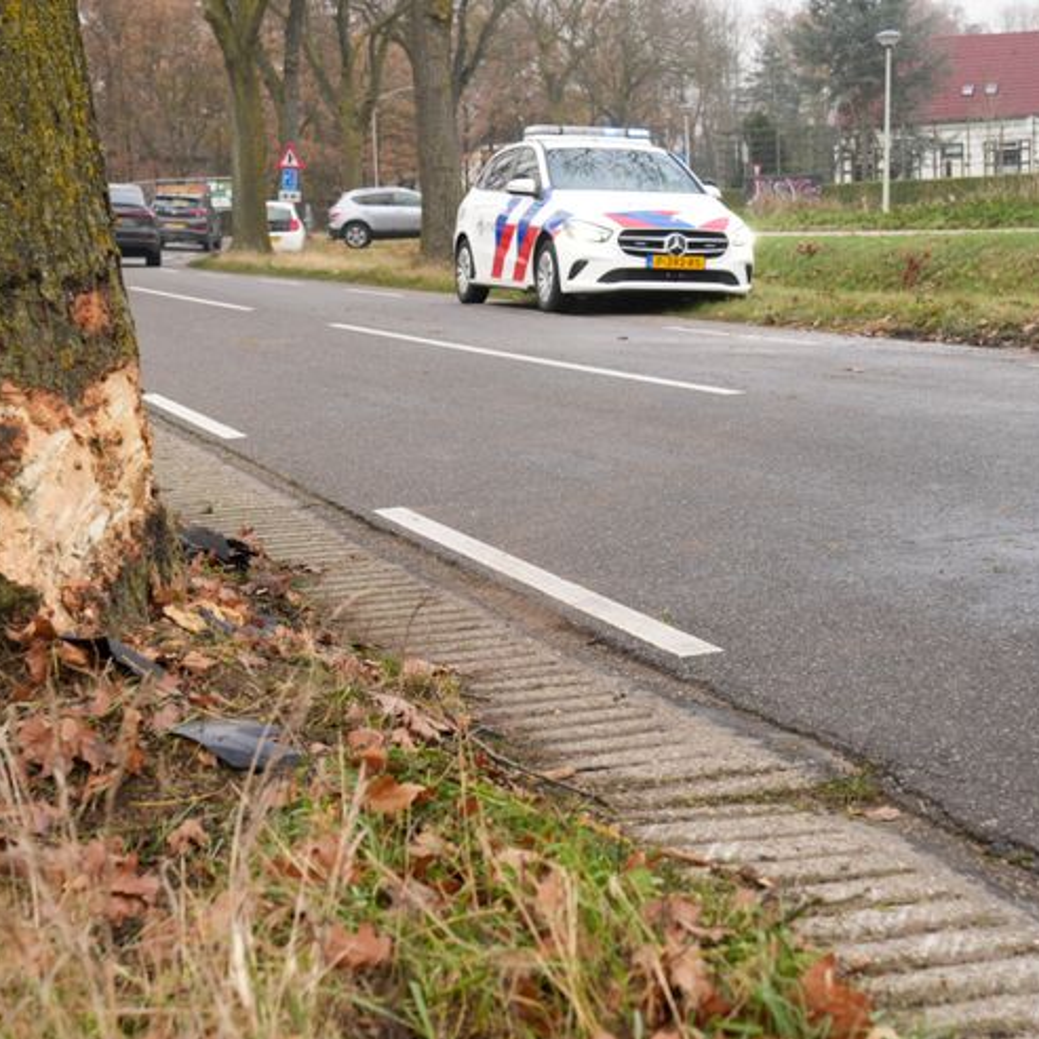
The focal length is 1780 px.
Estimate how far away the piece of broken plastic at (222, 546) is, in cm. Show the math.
Opposite edges: (178, 533), (252, 559)
Physical size ~ 24.2 cm
Apparent size = sqrt((252 - 178)**2 + (559 - 533)**2) = 78 px
Depth = focal length * physical size / apparent size = 1780 * 24.2 / 78 = 552.3 cm
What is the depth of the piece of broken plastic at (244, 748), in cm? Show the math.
Opposite edges: (172, 735), (291, 744)
Physical size ~ 21.9 cm
Apparent size = sqrt((291 - 172)**2 + (744 - 735)**2) = 119 px
Depth = focal length * physical size / apparent size = 1780 * 21.9 / 119 = 327.6 cm
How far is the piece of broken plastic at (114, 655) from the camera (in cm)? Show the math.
Opposite edges: (71, 634), (159, 678)
Physical size ~ 19.8 cm
Apparent size = sqrt((159 - 71)**2 + (678 - 634)**2) = 98 px
Depth = focal length * physical size / apparent size = 1780 * 19.8 / 98 = 359.6 cm
